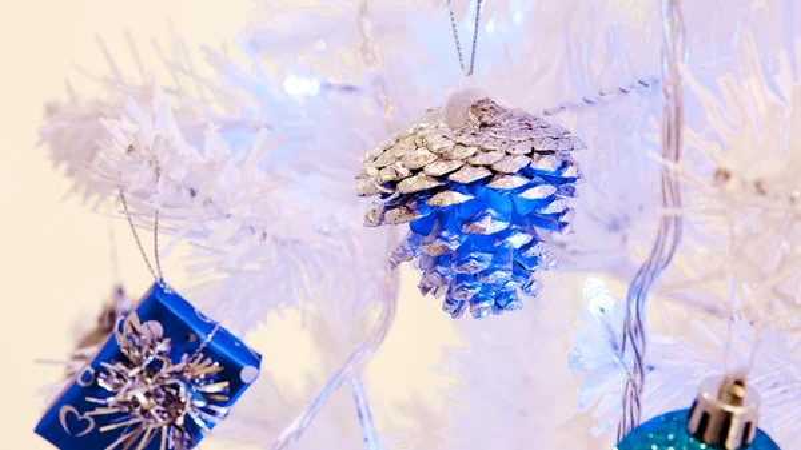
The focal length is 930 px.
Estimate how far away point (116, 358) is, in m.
0.262
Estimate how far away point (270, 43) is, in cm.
28.9
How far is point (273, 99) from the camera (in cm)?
28.4
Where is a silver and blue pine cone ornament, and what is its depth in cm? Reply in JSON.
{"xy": [474, 200], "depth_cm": 21.3}
